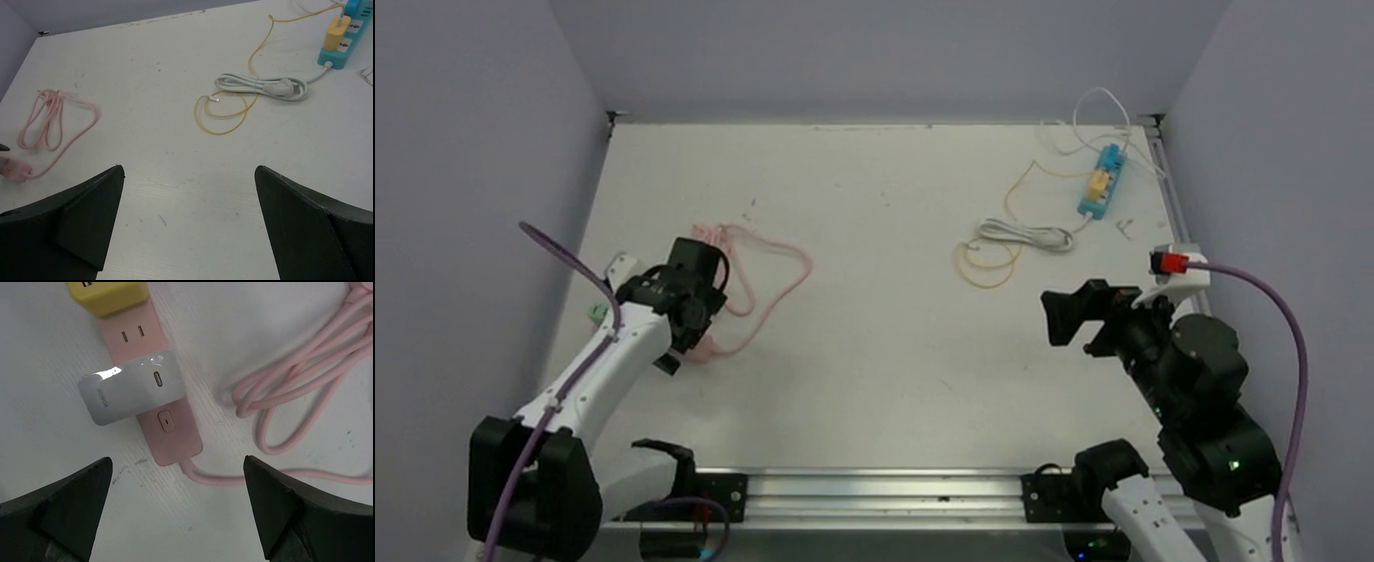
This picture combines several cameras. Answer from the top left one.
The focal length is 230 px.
What's the forward offset of the yellow adapter located at (338, 28) from the fingertips along the tool axis? Answer: 32 centimetres
In which lateral direction, left or right, does the yellow adapter located at (338, 28) sit relative to the gripper? Answer: right
